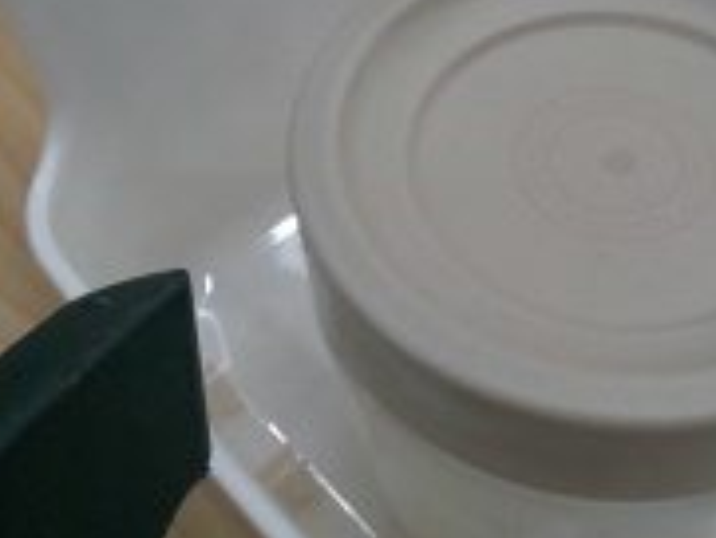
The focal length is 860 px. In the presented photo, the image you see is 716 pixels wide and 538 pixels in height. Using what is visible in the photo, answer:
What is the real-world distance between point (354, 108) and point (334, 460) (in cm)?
8.9

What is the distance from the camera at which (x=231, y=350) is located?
193 mm

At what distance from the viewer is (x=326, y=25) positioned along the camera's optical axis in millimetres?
189

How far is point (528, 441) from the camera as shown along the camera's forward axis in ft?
0.28

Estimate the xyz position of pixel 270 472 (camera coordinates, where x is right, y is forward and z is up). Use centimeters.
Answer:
(-1.6, 17.7, -4.0)

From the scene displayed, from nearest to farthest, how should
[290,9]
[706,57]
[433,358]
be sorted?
[433,358] → [706,57] → [290,9]

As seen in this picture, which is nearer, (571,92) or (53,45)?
(571,92)

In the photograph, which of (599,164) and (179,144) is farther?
(179,144)

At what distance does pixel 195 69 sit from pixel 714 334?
120 mm

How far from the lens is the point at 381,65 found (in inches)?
4.47

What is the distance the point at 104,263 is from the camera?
0.17 m

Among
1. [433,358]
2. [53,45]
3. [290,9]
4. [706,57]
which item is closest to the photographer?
[433,358]

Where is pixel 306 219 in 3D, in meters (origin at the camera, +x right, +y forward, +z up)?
(-0.005, 0.098, 0.006)

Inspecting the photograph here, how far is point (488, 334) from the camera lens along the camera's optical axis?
89 mm

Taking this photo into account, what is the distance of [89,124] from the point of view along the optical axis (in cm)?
16.4

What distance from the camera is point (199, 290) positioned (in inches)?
7.92

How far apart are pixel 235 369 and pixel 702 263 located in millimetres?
118

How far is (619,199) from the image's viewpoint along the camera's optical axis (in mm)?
101

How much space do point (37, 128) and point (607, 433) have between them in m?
0.20

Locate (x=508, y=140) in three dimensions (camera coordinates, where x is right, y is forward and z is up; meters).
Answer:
(0.019, 0.108, 0.016)

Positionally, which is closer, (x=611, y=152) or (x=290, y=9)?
(x=611, y=152)

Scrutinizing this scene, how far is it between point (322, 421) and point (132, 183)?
0.06m

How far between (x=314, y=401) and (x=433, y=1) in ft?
0.31
